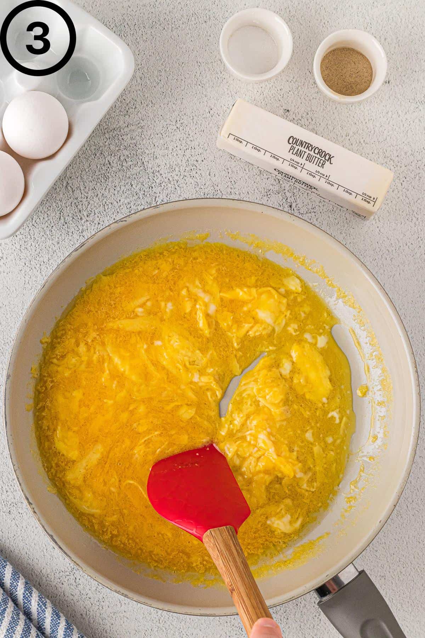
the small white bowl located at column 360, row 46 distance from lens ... 498 mm
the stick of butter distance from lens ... 486 mm
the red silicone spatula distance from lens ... 431 mm
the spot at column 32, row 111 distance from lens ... 458 mm
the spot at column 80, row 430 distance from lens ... 482 mm
